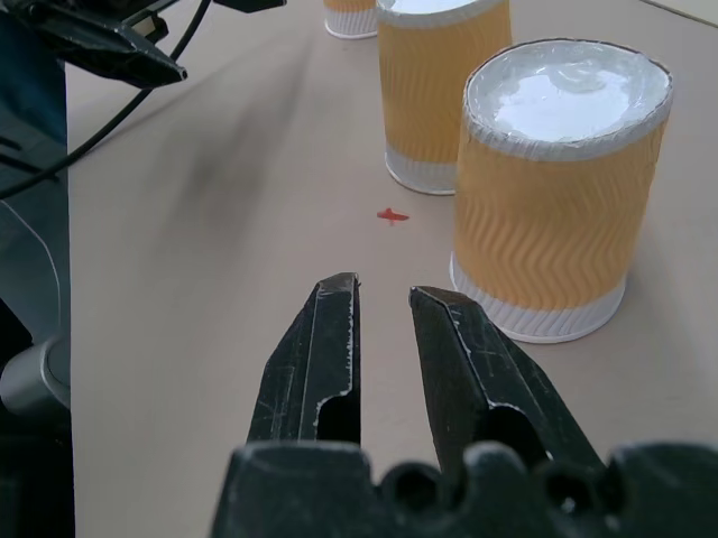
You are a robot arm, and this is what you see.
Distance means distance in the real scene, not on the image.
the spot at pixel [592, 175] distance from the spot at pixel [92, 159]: 0.358 metres
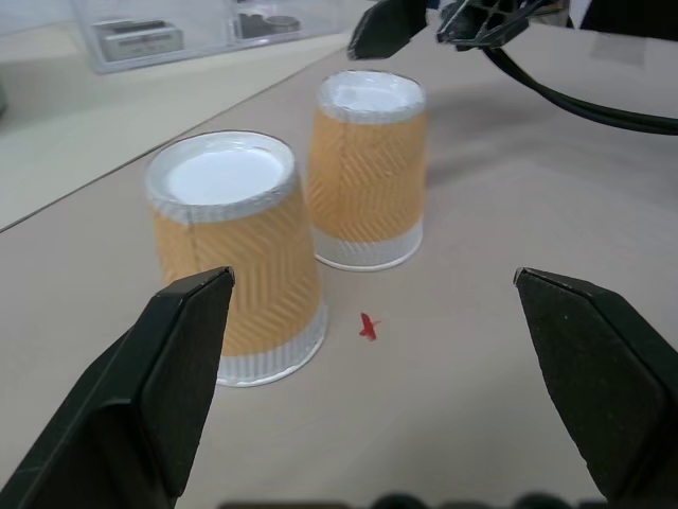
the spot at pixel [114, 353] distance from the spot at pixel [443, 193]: 0.260 metres
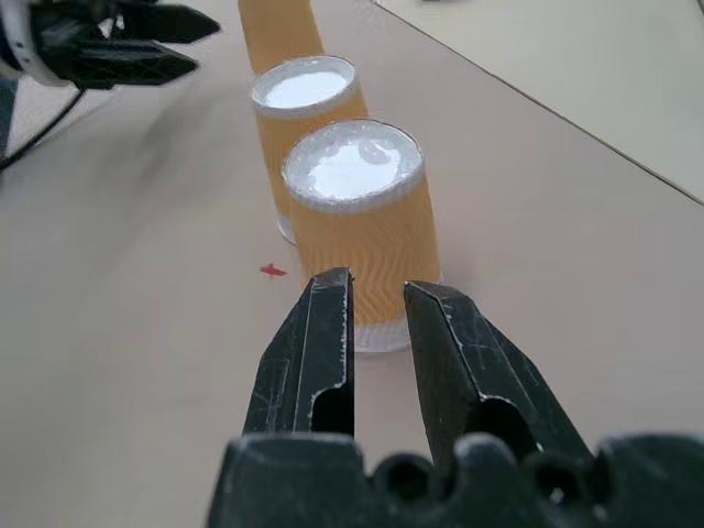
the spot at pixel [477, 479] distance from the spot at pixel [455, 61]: 0.415 metres
